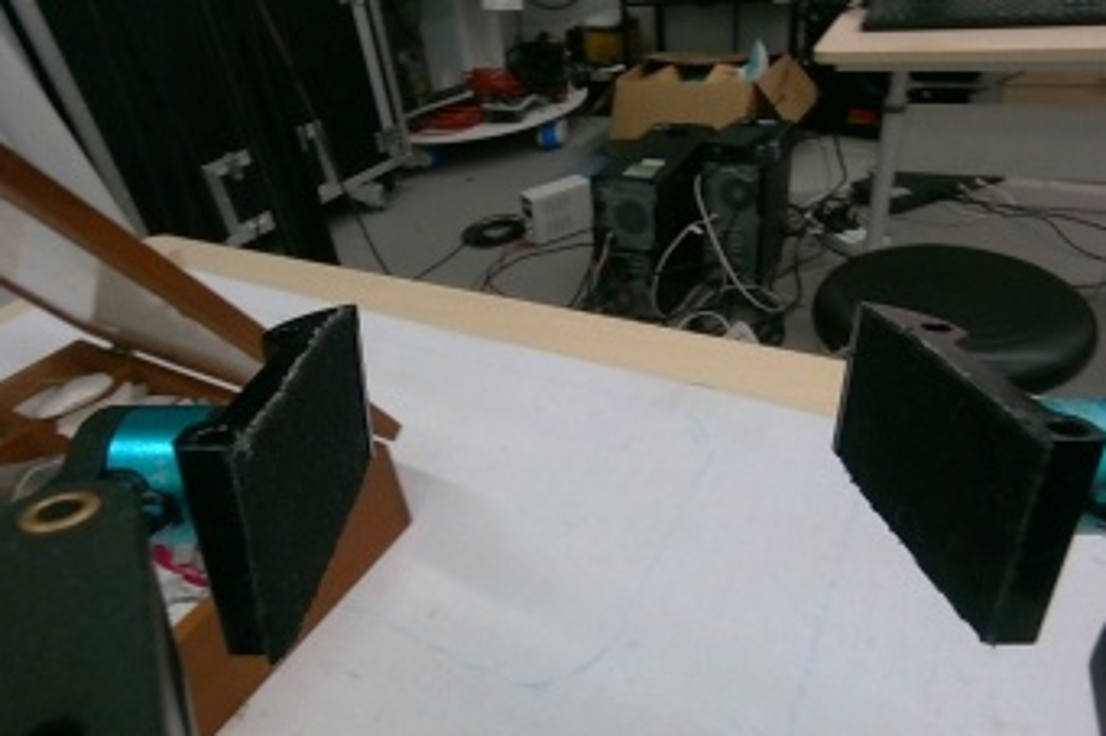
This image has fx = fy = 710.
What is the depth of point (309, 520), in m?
0.09
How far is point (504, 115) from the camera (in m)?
2.76
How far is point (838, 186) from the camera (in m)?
2.18
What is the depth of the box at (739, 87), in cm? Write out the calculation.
True size: about 68.4 cm
Edges: (614, 100), (808, 80)
Size in pixels = sqrt((808 - 614)^2 + (100 - 80)^2) = 195 px
Depth = focal length * true size / size in pixels = 710 * 68.4 / 195 = 249.0 cm
